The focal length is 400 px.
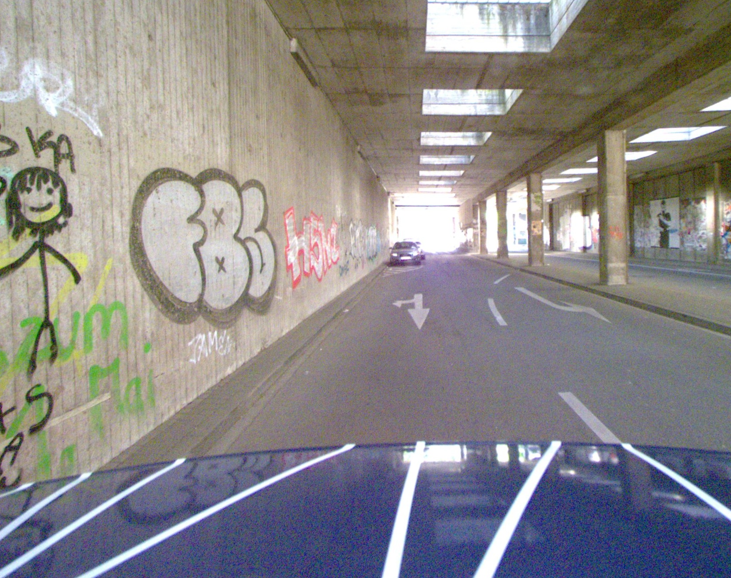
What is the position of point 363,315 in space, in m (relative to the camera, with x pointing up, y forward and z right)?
(-0.55, 8.99, 0.03)

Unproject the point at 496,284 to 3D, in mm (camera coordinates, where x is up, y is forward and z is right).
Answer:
(132, 12803, 4374)

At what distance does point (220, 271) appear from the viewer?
456 cm

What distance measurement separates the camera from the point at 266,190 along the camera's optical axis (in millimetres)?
5829

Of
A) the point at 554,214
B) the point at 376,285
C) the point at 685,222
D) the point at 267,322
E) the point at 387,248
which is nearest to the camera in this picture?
the point at 267,322

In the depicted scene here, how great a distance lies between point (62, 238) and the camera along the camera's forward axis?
2674 millimetres

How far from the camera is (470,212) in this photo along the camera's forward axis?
1424 inches

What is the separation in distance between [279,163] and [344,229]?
5.58m

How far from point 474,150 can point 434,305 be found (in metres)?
7.44

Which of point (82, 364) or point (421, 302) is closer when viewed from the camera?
point (82, 364)

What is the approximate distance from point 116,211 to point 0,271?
875 millimetres

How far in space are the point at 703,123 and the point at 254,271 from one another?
13232mm

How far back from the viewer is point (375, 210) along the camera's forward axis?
20271 mm

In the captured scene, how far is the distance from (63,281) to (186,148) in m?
1.73

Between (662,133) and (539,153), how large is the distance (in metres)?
4.42

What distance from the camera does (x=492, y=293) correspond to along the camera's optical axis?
1107 cm

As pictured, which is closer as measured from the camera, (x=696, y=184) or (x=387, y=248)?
(x=696, y=184)

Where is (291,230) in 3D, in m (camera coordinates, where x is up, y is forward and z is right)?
(1.01, 6.94, -1.20)

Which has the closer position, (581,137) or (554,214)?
(581,137)

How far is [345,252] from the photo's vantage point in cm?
1191

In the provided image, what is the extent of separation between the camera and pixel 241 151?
501cm

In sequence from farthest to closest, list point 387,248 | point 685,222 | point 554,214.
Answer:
point 554,214 > point 387,248 > point 685,222

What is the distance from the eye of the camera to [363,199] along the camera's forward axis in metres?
15.9
